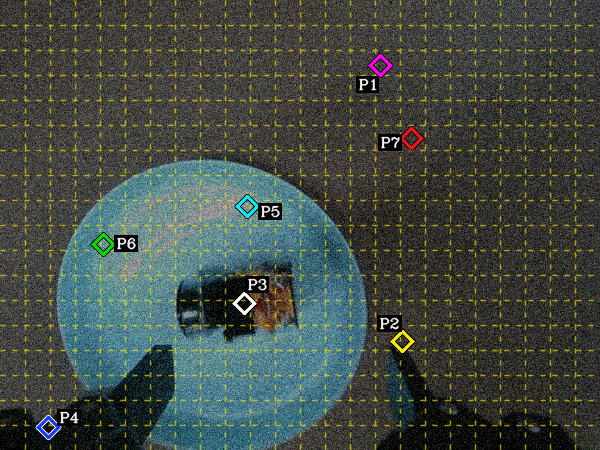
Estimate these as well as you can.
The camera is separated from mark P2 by 237 millimetres.
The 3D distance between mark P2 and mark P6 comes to 197 millimetres.
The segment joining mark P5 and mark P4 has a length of 137 millimetres.
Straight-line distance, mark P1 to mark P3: 157 millimetres.
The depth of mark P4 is 102 millimetres.
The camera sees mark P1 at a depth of 209 millimetres.
